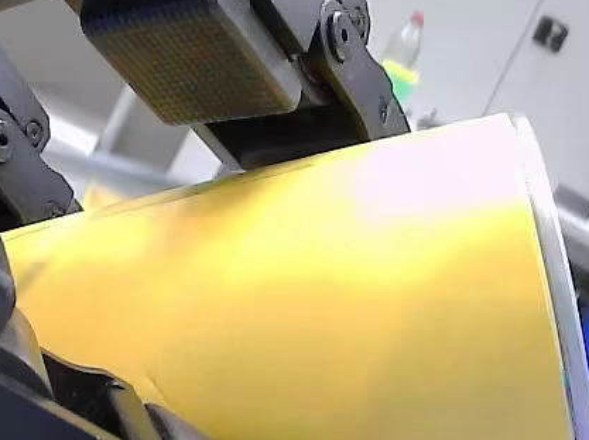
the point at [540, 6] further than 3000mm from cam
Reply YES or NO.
NO
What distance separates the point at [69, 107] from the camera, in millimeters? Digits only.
2451
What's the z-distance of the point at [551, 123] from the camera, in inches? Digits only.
89.2
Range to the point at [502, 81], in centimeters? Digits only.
224.2
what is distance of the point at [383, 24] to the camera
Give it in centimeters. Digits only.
221.0
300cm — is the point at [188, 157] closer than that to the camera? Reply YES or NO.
YES
